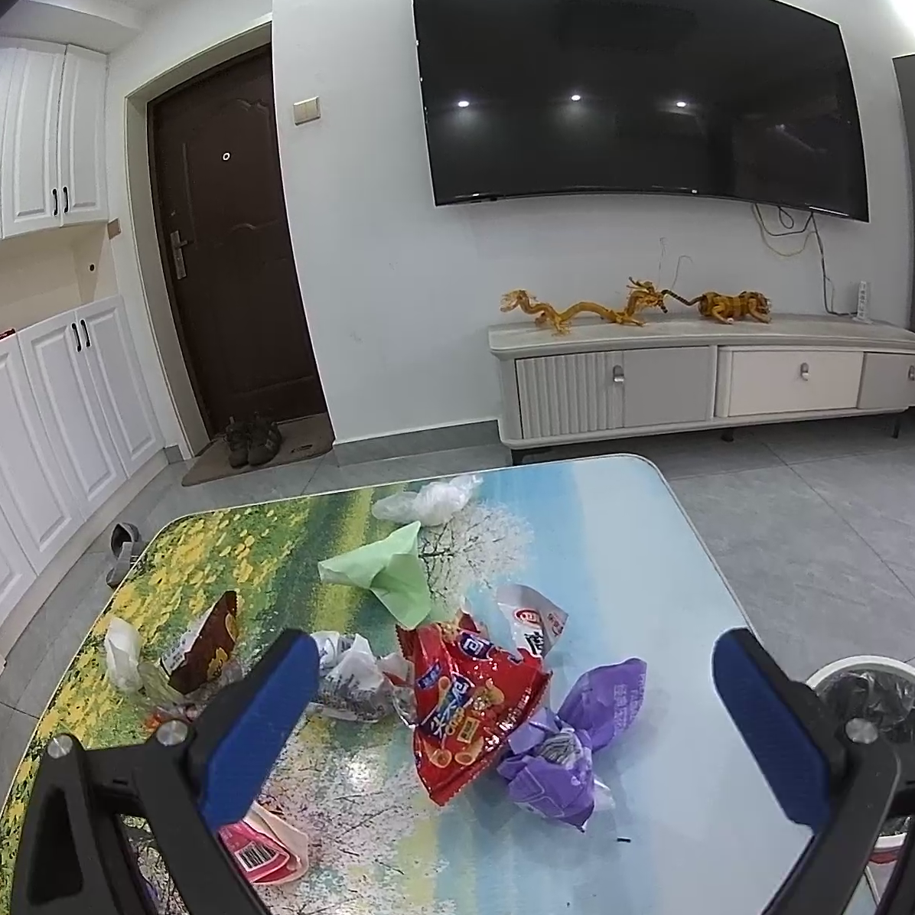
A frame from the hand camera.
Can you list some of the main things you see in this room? Wrappers, table, TV, TV stand, door, shoes, cabinets, trash bin
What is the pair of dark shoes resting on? A mat by the door
Farther one, the white-and-red wrapper located at 535,618 or the crumpled purple wrapper located at 577,737? the white-and-red wrapper
In three-dimensional space, how far apart are the red snack bag located at 473,706 and the tabletop located at 677,591? I need it in centimetres. 17 cm
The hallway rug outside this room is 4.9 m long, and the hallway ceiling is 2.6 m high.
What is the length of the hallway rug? The hallway rug is 4.9 m long.
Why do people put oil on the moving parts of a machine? Oil reduces friction and wear, so the parts move smoothly.
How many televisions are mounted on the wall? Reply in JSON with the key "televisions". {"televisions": 1}
